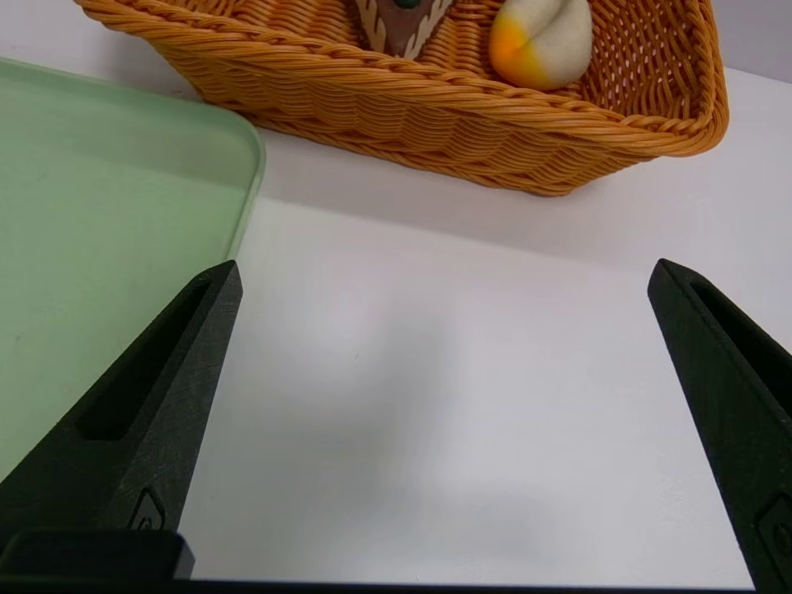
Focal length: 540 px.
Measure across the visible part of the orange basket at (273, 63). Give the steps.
Real span ≈ 26.1 cm
Edge pixels: (202, 97), (726, 97)
Span in pixels = 726 − 202 = 524 px
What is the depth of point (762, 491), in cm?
8.0
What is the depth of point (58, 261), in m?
0.25
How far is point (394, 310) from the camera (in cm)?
26.9
